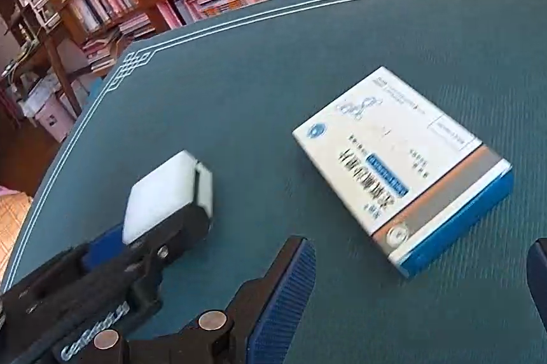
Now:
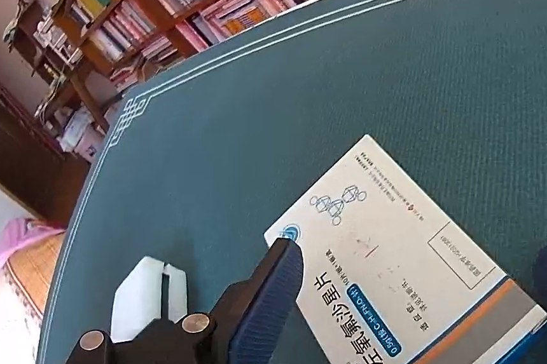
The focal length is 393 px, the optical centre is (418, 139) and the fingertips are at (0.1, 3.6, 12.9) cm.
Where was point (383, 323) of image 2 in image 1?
[394, 176]
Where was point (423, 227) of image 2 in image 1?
[425, 118]
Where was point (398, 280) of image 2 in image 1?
[406, 149]
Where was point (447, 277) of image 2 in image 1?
[442, 145]
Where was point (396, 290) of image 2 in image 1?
[405, 155]
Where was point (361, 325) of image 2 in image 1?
[377, 179]
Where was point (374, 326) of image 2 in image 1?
[388, 178]
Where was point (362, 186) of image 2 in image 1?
[378, 96]
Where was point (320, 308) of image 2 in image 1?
[343, 173]
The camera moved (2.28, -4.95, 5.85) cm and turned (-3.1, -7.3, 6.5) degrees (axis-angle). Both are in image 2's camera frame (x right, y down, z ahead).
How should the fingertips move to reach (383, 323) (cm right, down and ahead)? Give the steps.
Same point in image 1: (394, 176)
Lens distortion: too large to triangulate
Depth by eye: about 11.6 cm
Right of the camera: about -1.1 cm
Down from the camera: about 5.9 cm
Offset = (right, down, depth) - fingertips = (-1.1, 5.9, 11.6) - (0.1, 3.6, 12.9) = (-1.2, 2.3, -1.3) cm
Would closing now pinch that exact spot? no
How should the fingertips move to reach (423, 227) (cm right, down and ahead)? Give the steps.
Same point in image 1: (425, 118)
Lens distortion: small
Corrected for the turn = (425, 118) rotated by (3.1, 7.3, -6.5) degrees = (472, 93)
Shift in y = 93 - 227 = -134 px
Pixels from centre = 93 - 139 = -46 px
Depth = (focal length * move down - pixels from centre * move ahead) / shift = (393 * (-4.95) - (-46) * 5.85) / (-134) = (-1945.35 - (-269.1)) / (-134) = -1676.25 / (-134) = 12.5 cm
Right of the camera = (x - centre x) * depth / focal length = (423 - 418) * 12.5 / 393 = 0.2 cm
Down from the camera = (y - centre y) * depth / focal length = (227 - 139) * 12.5 / 393 = 2.8 cm
Offset = (right, down, depth) - fingertips = (0.2, 2.8, 12.5) - (0.1, 3.6, 12.9) = (0.1, -0.8, -0.4) cm
Would closing now pinch that exact spot? yes
